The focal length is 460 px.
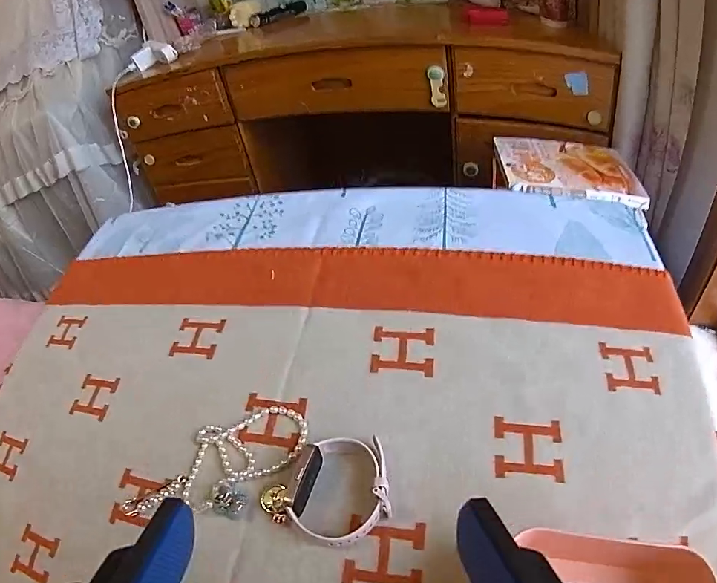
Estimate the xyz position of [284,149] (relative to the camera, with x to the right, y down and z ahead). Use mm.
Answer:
(-190, -389, 1177)

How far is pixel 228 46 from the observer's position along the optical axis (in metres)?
0.998

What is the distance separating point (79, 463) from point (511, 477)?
0.323 meters

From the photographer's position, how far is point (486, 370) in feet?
1.012

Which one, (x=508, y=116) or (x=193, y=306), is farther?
(x=508, y=116)

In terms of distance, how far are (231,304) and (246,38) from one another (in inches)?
37.39

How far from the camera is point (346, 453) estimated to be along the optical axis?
27.7 centimetres

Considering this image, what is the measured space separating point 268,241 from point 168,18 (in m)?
1.162

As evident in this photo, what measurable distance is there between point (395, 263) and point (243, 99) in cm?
77.7

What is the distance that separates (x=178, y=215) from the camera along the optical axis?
53.0 centimetres

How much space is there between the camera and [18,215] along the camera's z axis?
122.1 centimetres

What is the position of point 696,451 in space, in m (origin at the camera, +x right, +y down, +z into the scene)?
(0.239, 0.094, 0.237)

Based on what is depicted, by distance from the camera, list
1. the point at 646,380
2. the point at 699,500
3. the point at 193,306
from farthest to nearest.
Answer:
the point at 193,306
the point at 646,380
the point at 699,500

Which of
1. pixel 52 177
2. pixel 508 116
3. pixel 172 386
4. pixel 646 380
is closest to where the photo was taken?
pixel 646 380

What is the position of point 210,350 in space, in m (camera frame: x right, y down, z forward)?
(-0.122, 0.046, 0.358)

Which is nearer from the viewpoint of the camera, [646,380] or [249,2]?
[646,380]

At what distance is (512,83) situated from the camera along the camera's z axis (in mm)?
814

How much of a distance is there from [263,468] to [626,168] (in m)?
0.760

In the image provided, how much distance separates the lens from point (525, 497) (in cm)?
23.9

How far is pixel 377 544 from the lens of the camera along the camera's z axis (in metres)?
0.232

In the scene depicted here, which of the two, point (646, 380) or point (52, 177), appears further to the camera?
point (52, 177)

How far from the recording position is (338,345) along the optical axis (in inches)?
13.47

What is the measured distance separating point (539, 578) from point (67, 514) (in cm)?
33.8
